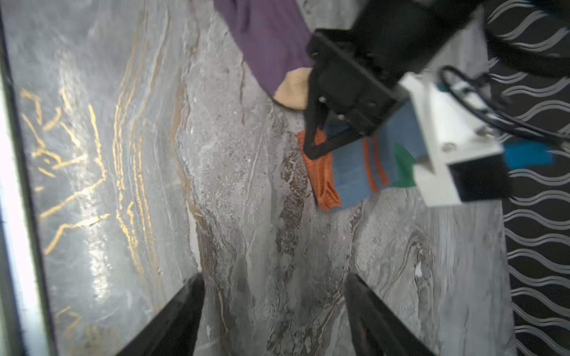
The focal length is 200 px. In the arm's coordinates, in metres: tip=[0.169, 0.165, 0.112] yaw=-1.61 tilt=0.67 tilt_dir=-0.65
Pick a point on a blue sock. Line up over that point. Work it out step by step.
Blue sock: at (351, 176)
Spot straight below the gripper: (227, 238)
Error right in the picture ≈ 0.142 m
Error up in the picture ≈ 0.056 m
Picture right, in the arm's axes = (cos(yaw), sin(yaw)) = (cos(-1.61), sin(-1.61)) = (-0.039, -0.999)
Picture up, in the arm's axes = (-sin(yaw), cos(yaw)) = (0.999, -0.039)
Move = error right * picture right + error up * picture up = 0.142 * (-0.039, -0.999) + 0.056 * (0.999, -0.039) = (0.050, -0.144) m
Target = tip + move = (0.169, 0.165) + (0.050, -0.144) = (0.219, 0.021) m
Distance to move = sqrt(0.050^2 + (-0.144)^2) = 0.152 m
Lined up before moving (within 0.02 m)? 0.152 >= 0.02, so no
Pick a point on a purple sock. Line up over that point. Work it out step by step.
Purple sock: at (271, 40)
Spot straight below the gripper: (227, 238)
Error right in the picture ≈ 0.041 m
Error up in the picture ≈ 0.186 m
Picture right, in the arm's axes = (cos(yaw), sin(yaw)) = (cos(-1.61), sin(-1.61)) = (-0.039, -0.999)
Picture up, in the arm's axes = (-sin(yaw), cos(yaw)) = (0.999, -0.039)
Move = error right * picture right + error up * picture up = 0.041 * (-0.039, -0.999) + 0.186 * (0.999, -0.039) = (0.184, -0.048) m
Target = tip + move = (0.169, 0.165) + (0.184, -0.048) = (0.353, 0.117) m
Distance to move = sqrt(0.184^2 + (-0.048)^2) = 0.190 m
Lined up before moving (within 0.02 m)? 0.190 >= 0.02, so no
